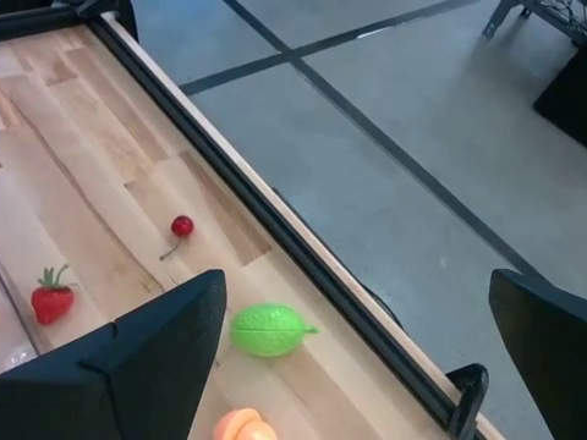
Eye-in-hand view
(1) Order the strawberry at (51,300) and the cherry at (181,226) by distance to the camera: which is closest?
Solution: the strawberry
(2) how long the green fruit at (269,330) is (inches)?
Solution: approx. 3.3 inches
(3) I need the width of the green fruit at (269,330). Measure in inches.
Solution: approx. 1.9 inches
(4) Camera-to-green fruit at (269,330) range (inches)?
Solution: approx. 14.2 inches
